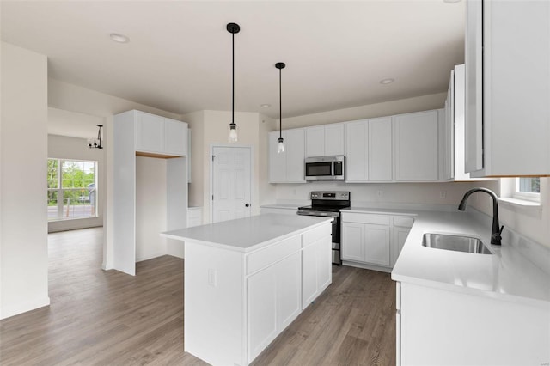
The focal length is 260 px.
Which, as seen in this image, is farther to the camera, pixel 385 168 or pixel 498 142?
pixel 385 168

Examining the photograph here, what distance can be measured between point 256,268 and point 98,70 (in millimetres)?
2999

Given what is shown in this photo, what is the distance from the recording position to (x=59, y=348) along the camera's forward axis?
207 centimetres

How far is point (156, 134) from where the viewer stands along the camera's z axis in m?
4.02

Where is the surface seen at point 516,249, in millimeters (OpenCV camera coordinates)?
(1507, 416, 1623)

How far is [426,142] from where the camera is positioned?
3660 mm

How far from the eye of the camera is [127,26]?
7.22ft

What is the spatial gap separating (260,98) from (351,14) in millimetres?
2160

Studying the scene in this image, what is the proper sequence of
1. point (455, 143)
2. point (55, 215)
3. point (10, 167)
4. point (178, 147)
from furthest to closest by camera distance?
point (55, 215) > point (178, 147) > point (10, 167) > point (455, 143)

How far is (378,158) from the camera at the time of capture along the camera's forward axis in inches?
159

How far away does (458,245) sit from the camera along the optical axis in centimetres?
211

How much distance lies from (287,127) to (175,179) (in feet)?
7.79

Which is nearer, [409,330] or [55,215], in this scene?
[409,330]

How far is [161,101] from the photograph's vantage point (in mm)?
4199

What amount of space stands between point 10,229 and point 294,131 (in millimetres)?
3986

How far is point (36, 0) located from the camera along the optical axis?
74.7 inches

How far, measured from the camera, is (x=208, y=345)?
191 centimetres

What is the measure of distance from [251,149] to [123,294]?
9.64 feet

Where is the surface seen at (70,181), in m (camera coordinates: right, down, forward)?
(-6.04, -0.04, 7.65)

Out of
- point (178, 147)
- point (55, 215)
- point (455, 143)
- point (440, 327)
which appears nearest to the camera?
point (440, 327)

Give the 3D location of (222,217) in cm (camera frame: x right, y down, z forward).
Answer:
(-96, 63, 470)

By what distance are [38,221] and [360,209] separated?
13.4 feet

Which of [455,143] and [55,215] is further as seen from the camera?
[55,215]
